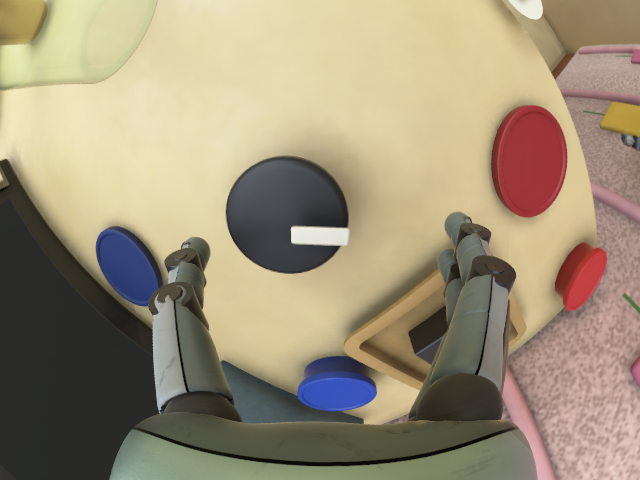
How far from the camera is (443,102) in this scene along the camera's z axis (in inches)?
5.36

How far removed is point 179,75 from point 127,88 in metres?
0.058

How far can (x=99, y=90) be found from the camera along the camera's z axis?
125 millimetres

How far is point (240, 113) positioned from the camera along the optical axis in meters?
0.146

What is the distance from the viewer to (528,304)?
22.2 cm

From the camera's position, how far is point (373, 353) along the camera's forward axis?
0.744 ft

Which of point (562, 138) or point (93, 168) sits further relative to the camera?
point (93, 168)

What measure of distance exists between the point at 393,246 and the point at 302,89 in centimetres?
13.7

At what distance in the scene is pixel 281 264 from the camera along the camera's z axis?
0.461ft

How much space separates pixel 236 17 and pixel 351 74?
95 mm

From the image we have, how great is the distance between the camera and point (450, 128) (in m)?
0.144

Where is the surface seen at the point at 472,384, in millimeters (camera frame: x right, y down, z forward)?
(29, 28, 34)

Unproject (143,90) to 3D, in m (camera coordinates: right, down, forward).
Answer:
(-0.144, -0.122, 0.132)

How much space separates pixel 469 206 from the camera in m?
0.171

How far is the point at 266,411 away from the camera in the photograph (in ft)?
0.803

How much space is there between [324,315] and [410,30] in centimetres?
25.1

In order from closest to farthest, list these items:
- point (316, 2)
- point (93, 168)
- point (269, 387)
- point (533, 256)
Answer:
point (316, 2), point (93, 168), point (533, 256), point (269, 387)

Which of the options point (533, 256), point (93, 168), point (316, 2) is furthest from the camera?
point (533, 256)

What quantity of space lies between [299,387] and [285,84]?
28.9 centimetres

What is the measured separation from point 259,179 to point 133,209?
159mm

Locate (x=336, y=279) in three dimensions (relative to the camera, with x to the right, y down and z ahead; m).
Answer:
(0.014, 0.034, 0.205)

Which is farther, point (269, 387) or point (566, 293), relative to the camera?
point (269, 387)

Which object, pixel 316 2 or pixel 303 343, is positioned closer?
pixel 316 2
